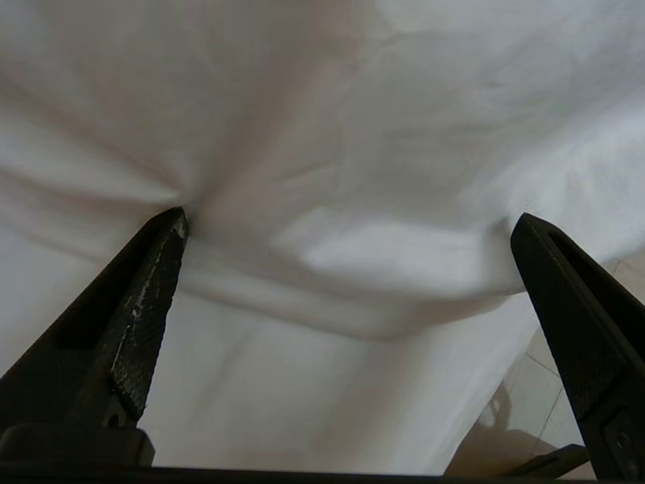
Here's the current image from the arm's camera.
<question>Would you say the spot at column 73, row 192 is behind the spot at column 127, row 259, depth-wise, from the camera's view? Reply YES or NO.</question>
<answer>YES</answer>
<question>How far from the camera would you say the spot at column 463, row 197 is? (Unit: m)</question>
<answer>~0.124 m</answer>
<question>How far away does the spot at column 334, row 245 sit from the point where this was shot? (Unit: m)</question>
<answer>~0.119 m</answer>
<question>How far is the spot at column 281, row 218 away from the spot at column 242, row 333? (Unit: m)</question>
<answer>~0.041 m</answer>
